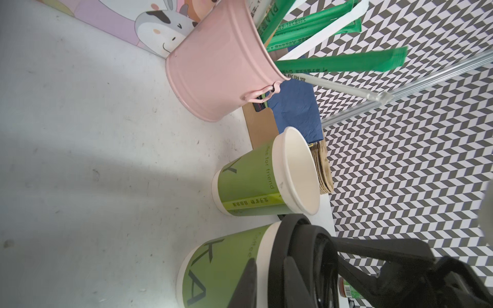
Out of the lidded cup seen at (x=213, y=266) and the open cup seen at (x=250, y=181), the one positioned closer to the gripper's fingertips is the lidded cup.
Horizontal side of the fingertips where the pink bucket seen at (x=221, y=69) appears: left
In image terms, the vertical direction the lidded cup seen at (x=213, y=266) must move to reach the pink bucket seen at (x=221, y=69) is up.
